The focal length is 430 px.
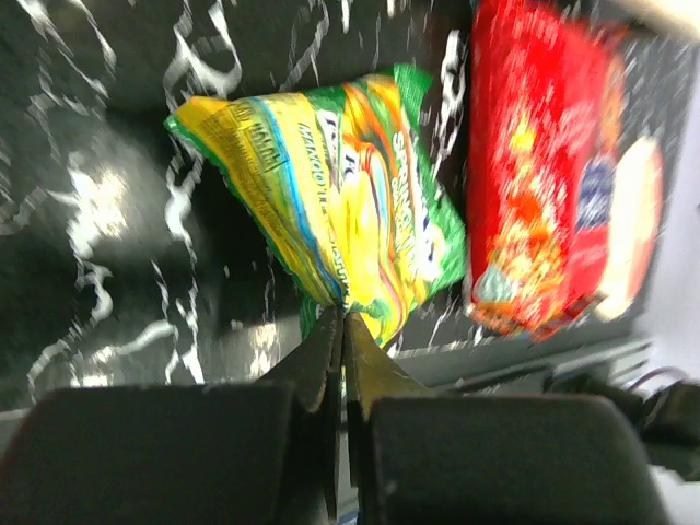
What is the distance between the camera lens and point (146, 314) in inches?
6.58

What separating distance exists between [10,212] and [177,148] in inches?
2.31

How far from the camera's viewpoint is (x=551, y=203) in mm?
272

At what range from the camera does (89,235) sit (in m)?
0.150

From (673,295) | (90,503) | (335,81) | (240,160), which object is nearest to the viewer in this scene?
(90,503)

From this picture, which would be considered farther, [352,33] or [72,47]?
[352,33]

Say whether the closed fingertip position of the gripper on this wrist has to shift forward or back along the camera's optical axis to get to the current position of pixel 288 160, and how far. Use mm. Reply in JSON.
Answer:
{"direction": "back", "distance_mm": 22}

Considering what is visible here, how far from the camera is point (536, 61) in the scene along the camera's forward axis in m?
0.247

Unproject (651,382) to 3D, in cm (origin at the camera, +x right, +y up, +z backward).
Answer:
(50.5, -19.5, -71.0)

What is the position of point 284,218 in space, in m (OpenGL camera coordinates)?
(-0.020, 0.015, -0.129)

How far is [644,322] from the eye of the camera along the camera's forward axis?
0.704m

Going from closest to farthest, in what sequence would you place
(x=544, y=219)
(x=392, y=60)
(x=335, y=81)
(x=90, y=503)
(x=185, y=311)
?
(x=90, y=503)
(x=185, y=311)
(x=335, y=81)
(x=392, y=60)
(x=544, y=219)

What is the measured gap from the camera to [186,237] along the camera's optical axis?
0.172 meters

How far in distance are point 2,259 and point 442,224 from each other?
0.196 metres

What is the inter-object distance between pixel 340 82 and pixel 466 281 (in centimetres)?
15.7

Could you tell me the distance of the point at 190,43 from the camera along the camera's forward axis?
16.1cm

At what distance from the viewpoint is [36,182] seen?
137 millimetres

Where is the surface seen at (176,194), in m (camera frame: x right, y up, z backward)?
(-0.069, 0.028, -0.167)

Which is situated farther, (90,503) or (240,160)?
(240,160)

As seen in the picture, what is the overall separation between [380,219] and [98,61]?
0.378 ft

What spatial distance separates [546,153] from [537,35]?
0.068 m

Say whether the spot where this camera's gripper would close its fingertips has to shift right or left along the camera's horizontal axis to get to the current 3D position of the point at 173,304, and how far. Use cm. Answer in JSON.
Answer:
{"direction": "left", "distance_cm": 7.1}

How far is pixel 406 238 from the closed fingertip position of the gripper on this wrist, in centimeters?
7.2

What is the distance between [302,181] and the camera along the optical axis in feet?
0.430

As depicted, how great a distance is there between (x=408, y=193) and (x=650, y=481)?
180mm

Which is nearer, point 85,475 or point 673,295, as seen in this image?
point 85,475

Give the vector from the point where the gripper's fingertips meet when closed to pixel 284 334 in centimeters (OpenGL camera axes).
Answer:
(-3.1, -1.4, -6.4)
